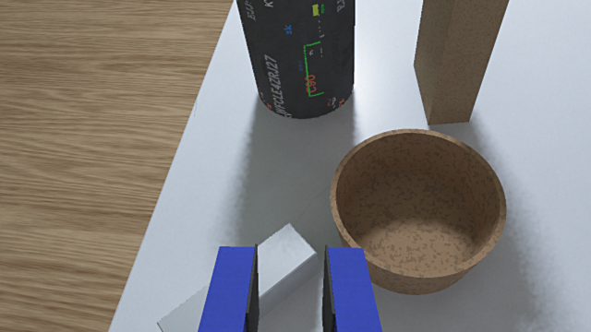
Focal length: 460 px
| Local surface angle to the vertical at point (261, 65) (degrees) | 0 |
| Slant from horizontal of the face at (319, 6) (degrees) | 90 |
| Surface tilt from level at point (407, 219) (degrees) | 0 |
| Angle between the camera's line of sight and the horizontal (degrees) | 55 |
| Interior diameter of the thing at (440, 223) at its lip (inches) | 3 |
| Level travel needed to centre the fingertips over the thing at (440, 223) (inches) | 4 |
